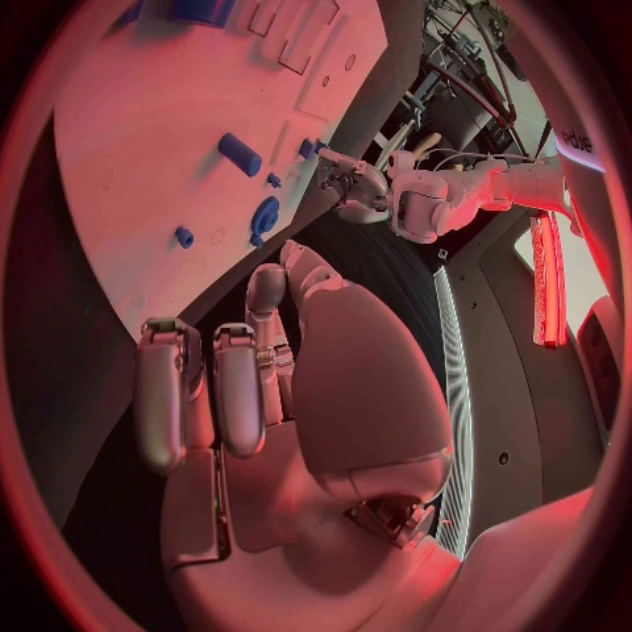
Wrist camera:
<question>Quick one: depth of pixel (279, 156)?</question>
<answer>around 197 mm</answer>
<question>From this vantage point, how far off is the blue peg at (240, 153)?</question>
<answer>around 108 mm</answer>
